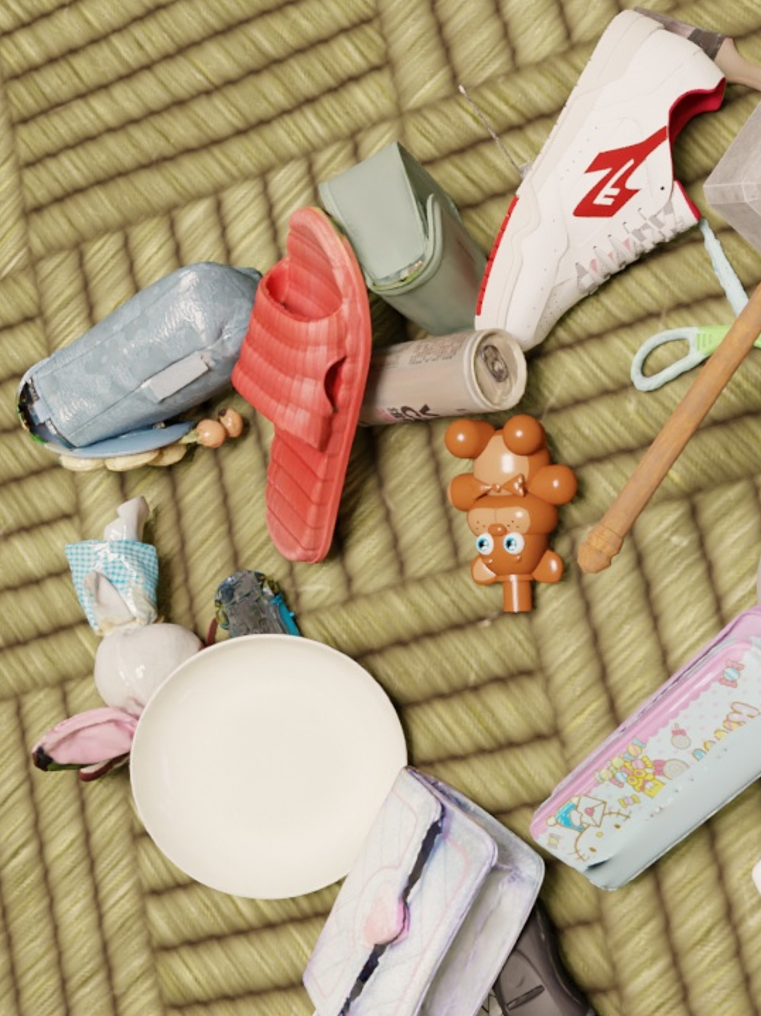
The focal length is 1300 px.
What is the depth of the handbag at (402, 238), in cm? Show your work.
Opposite edges: (362, 160), (466, 330)
Real span ≈ 13.3 cm
Span in the image = sqrt((466 - 362)^2 + (330 - 160)^2) = 199 px
Depth = focal length * real span / span in the image = 1300 * 13.3 / 199 = 86.9 cm
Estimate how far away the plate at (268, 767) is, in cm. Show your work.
Opposite edges: (129, 765), (407, 765)
Real span ≈ 18.8 cm
Span in the image = 407 - 129 = 278 px
Depth = focal length * real span / span in the image = 1300 * 18.8 / 278 = 87.9 cm
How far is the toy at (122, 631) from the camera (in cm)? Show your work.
Opposite edges: (138, 496), (92, 780)
Real span ≈ 20.6 cm
Span in the image = sqrt((138 - 92)^2 + (780 - 496)^2) = 288 px
Depth = focal length * real span / span in the image = 1300 * 20.6 / 288 = 93.0 cm
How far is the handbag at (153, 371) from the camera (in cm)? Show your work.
Opposite edges: (31, 433), (259, 274)
Real span ≈ 20.0 cm
Span in the image = sqrt((259 - 31)^2 + (433 - 274)^2) = 278 px
Depth = focal length * real span / span in the image = 1300 * 20.0 / 278 = 93.5 cm
